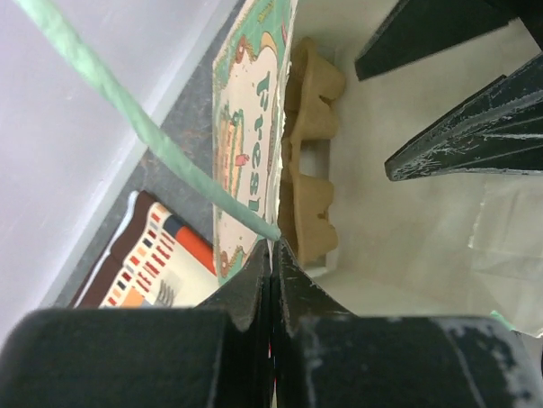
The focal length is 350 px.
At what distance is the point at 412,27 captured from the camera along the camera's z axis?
0.159 metres

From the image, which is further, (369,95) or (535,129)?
(369,95)

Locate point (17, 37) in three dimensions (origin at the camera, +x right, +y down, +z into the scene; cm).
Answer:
(-22.6, -14.8, 31.3)

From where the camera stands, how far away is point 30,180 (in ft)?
1.328

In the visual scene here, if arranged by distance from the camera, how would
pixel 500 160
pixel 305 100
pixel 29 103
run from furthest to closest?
pixel 29 103 → pixel 305 100 → pixel 500 160

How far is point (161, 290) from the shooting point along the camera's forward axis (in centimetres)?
44.2

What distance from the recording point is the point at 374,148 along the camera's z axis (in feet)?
1.032

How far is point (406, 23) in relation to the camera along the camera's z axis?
15.7 cm

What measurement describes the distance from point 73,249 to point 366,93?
1.467ft

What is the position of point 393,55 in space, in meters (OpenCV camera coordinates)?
(0.060, -0.073, 0.171)

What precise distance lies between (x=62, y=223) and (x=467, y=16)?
507 mm

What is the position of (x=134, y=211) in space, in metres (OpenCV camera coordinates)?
(-0.179, 0.009, 0.462)

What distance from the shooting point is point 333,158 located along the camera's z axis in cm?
33.5

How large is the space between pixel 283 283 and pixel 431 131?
3.34 inches

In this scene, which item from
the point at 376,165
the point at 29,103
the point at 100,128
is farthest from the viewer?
the point at 100,128

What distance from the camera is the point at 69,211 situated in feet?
1.566

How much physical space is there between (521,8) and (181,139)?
37.2 centimetres

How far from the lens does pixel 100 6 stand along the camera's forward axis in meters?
0.351

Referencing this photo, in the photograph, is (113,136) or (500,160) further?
(113,136)

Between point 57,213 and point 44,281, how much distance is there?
12.2 cm

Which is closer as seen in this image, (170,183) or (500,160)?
(500,160)

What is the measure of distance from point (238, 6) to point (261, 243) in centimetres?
39.5

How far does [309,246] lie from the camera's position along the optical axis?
0.969ft
